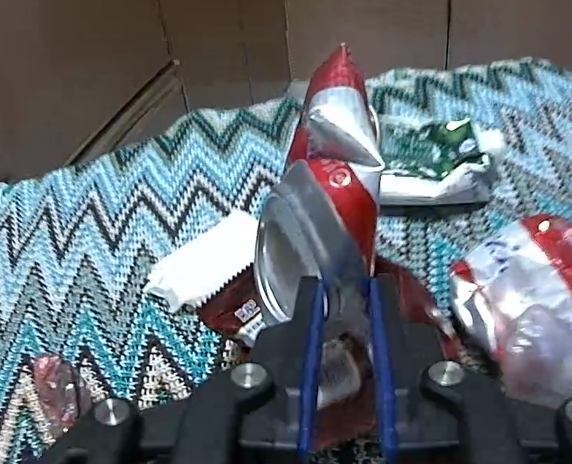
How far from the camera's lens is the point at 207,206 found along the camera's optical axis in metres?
0.302

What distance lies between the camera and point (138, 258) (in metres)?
0.273

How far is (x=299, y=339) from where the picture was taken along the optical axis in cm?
9.2

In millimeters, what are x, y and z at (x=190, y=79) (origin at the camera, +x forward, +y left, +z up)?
(695, 163, 244)

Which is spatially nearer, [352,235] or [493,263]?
[352,235]

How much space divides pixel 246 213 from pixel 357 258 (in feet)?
0.509

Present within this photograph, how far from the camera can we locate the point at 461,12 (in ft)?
3.257

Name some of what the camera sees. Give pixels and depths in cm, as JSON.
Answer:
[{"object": "crushed can", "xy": [325, 213], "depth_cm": 12.6}]

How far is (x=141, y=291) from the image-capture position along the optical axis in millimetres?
254

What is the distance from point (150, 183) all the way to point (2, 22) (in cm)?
21.8

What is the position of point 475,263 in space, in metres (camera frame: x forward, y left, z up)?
(0.211, -0.094, -0.018)

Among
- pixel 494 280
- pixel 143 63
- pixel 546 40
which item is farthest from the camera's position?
pixel 546 40

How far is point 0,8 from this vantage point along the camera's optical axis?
1.016 ft

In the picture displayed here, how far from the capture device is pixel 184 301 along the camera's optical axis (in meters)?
0.237

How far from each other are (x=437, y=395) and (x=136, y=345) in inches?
7.49

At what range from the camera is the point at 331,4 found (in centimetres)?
107.0

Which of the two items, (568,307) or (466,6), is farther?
(466,6)

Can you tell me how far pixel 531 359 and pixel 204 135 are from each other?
0.296m
